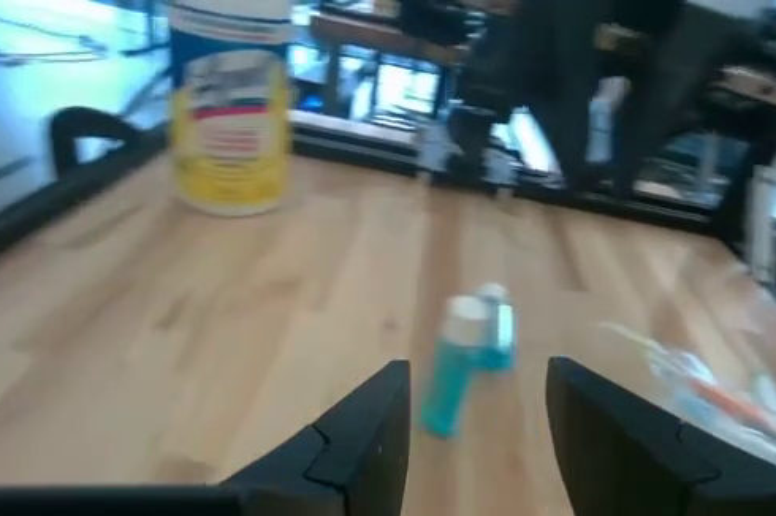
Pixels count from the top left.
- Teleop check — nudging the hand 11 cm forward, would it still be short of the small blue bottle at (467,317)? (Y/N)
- Y.
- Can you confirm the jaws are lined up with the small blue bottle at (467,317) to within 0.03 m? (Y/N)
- N.
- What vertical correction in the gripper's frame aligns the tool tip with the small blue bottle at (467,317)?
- 5.4 cm down.
